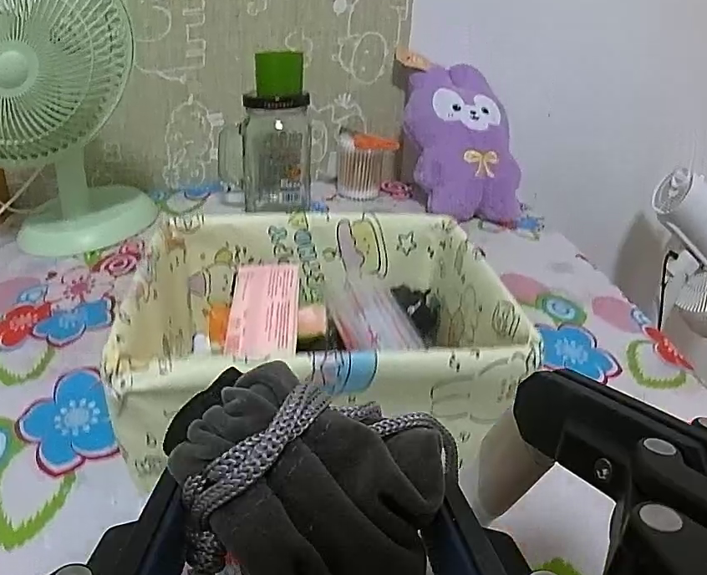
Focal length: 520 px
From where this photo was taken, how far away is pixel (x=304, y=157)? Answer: 0.545 meters.
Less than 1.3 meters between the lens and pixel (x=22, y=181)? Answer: Yes.
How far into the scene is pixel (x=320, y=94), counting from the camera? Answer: 0.648 meters.
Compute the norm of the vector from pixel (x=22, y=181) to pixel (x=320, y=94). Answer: 0.426 meters.
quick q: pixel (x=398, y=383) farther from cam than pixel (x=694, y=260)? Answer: No.
